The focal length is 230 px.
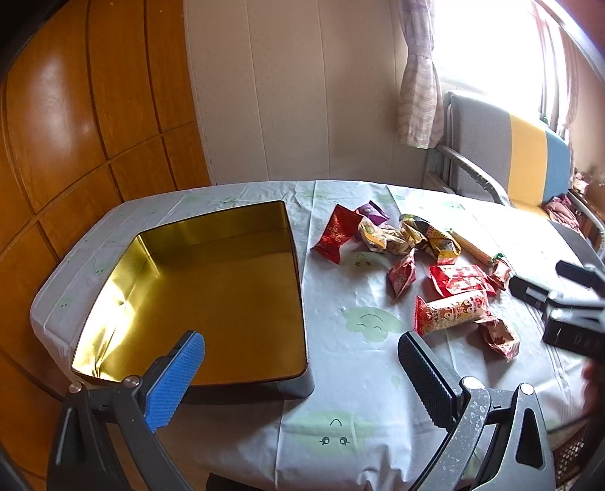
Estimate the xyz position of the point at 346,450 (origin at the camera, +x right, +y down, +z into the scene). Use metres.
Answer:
(0.037, 0.151, 0.140)

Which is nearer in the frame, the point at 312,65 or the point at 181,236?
the point at 181,236

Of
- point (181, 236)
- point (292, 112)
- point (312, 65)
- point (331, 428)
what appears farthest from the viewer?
point (292, 112)

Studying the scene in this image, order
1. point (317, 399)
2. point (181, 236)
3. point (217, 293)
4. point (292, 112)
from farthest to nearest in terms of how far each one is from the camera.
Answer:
1. point (292, 112)
2. point (181, 236)
3. point (217, 293)
4. point (317, 399)

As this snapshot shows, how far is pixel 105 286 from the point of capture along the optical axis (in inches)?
9.63

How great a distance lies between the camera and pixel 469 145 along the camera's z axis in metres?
0.813

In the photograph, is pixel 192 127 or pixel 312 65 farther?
pixel 192 127

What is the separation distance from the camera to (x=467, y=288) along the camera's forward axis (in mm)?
235

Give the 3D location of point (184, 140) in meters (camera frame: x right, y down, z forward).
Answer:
(-0.672, -0.714, 1.090)

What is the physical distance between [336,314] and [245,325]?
10.0cm

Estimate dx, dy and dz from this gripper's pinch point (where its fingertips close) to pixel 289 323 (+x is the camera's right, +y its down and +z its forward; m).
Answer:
(-0.012, 0.029, 0.113)

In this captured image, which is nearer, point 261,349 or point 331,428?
point 331,428

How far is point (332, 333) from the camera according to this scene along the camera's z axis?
9.01 inches

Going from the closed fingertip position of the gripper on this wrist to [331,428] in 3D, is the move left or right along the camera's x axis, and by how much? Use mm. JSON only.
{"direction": "right", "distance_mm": 26}

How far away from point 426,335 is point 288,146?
1.327 m

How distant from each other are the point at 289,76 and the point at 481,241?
1.248 meters

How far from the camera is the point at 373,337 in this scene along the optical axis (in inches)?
8.70

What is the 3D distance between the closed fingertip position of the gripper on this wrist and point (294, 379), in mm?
48

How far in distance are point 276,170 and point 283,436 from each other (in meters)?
1.435

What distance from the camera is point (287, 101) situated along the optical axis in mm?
1075

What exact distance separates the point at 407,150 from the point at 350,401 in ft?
4.565

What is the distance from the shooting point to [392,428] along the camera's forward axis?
0.488 ft

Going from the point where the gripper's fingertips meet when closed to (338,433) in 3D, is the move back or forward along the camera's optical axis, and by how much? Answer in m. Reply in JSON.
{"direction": "forward", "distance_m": 0.022}

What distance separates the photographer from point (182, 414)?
0.167 m

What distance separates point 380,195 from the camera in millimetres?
459

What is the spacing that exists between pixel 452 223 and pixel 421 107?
84.5cm

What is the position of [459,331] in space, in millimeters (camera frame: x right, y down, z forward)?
(177, 75, 208)
